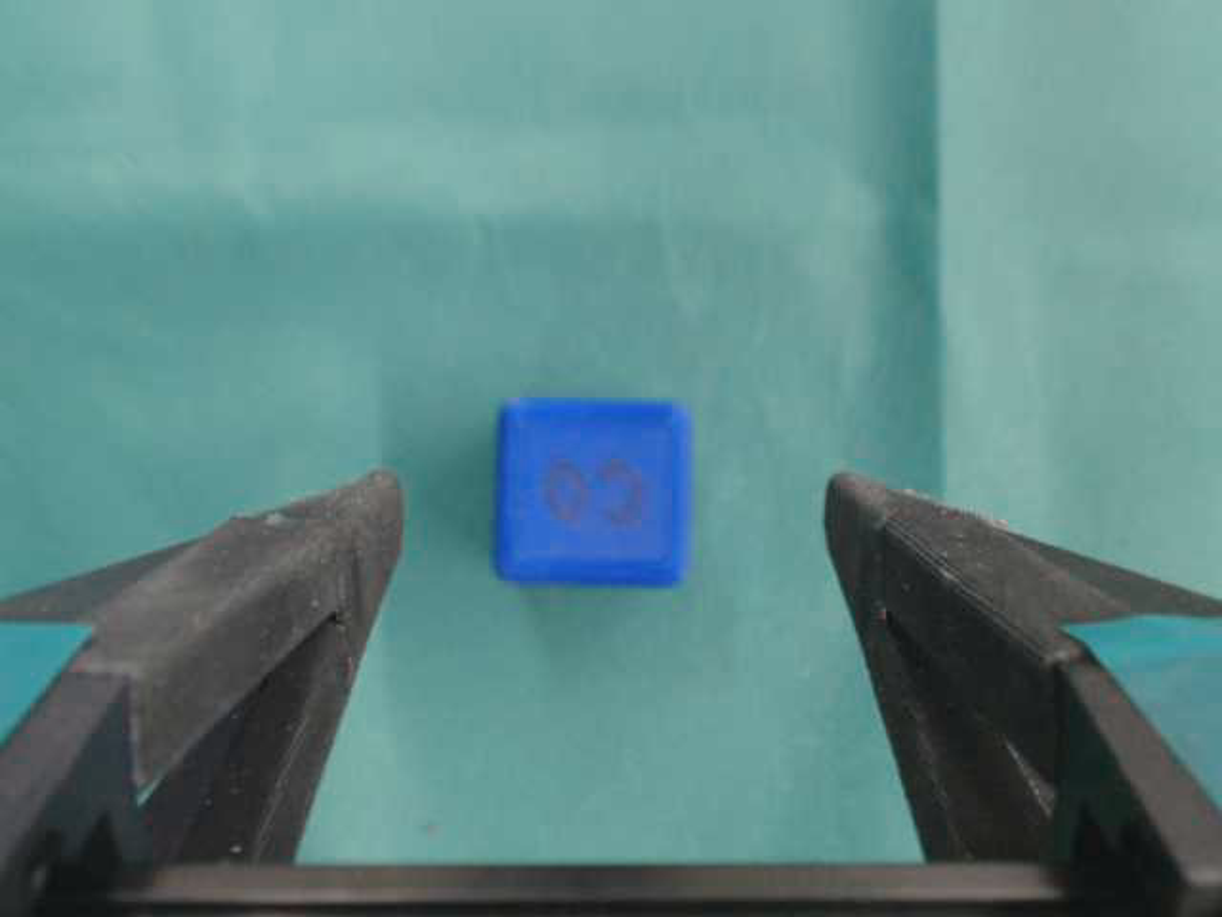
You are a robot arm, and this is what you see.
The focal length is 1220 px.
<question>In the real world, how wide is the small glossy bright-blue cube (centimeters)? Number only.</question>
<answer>3.9</answer>
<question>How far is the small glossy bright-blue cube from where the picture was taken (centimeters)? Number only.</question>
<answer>24.5</answer>
